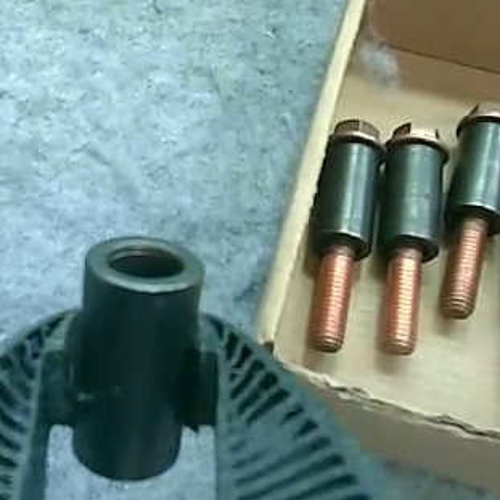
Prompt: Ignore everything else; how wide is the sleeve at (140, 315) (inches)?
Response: 0.8 in

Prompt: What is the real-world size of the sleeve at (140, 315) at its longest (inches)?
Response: 1.6 in

